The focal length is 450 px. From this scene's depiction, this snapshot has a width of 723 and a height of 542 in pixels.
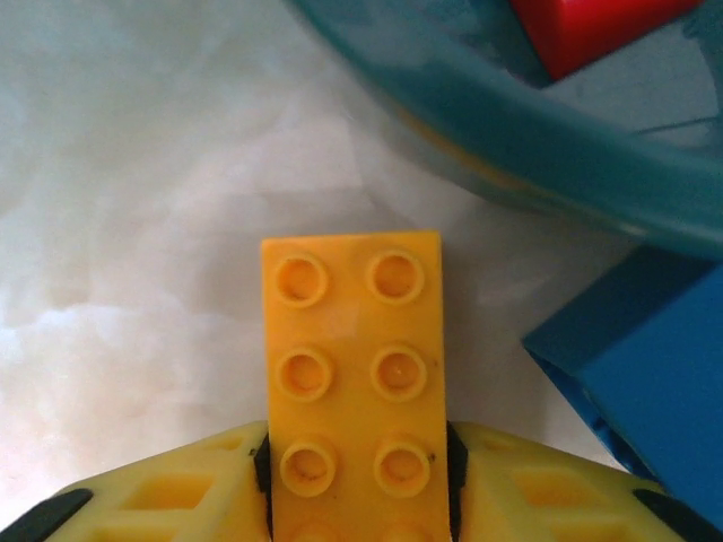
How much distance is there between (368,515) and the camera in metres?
0.075

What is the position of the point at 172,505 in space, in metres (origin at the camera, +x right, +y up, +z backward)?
(-0.031, -0.037, -0.071)

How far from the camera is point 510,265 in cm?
9.3

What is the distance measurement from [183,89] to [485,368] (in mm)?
91

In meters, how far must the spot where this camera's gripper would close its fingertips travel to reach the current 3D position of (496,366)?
0.032

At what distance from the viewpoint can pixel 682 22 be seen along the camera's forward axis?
8.8 centimetres

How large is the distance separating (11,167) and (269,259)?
0.076 metres

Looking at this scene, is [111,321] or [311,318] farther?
[111,321]

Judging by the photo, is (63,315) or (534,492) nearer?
(534,492)

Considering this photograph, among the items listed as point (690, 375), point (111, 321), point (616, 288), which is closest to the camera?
point (690, 375)

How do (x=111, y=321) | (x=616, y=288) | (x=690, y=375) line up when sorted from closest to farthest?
1. (x=690, y=375)
2. (x=616, y=288)
3. (x=111, y=321)

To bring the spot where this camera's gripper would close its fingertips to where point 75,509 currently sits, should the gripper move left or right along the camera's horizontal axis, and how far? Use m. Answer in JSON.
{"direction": "left", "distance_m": 0.039}

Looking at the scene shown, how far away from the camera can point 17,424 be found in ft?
0.341

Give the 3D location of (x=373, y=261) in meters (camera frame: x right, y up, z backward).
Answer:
(0.002, 0.002, -0.074)

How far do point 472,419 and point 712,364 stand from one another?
0.046m

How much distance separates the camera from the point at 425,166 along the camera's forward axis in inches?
3.72

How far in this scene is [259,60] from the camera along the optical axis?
0.322 ft

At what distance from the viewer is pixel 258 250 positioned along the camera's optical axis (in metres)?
0.098

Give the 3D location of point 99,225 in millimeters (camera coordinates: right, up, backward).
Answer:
(-60, 12, -102)

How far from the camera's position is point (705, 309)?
60 millimetres

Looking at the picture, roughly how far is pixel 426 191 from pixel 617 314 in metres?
0.043

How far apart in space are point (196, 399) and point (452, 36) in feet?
0.306

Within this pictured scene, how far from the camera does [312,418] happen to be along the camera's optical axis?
0.076 metres

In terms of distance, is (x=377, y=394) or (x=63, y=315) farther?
(x=63, y=315)

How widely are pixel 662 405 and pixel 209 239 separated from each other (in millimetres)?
89

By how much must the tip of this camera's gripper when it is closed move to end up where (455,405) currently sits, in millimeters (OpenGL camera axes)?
(19, 8, -1)
